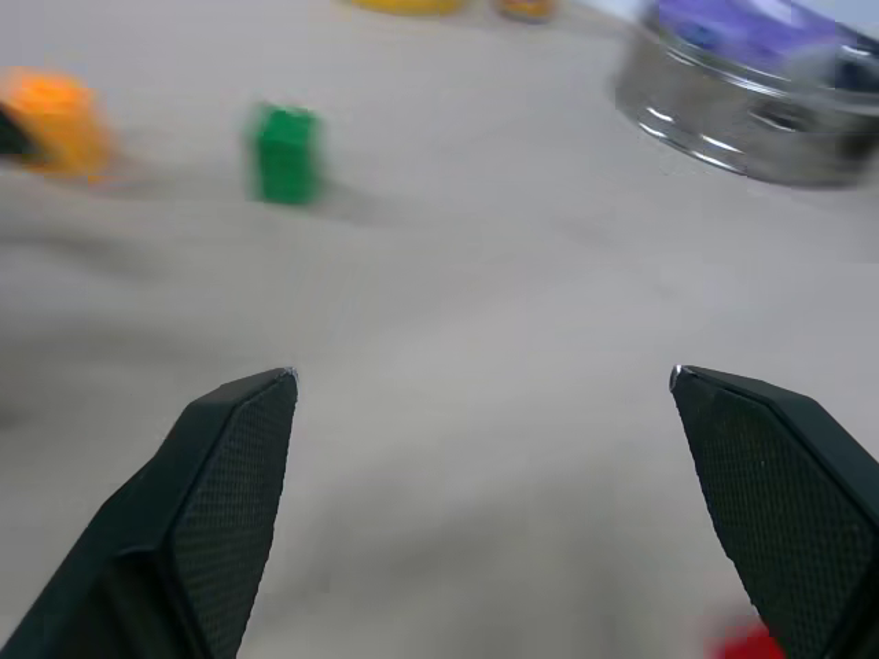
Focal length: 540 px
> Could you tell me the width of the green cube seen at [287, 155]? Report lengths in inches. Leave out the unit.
1.2
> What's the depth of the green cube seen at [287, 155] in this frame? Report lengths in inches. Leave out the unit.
10.2
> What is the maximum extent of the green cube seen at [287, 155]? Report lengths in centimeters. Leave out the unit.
4.7
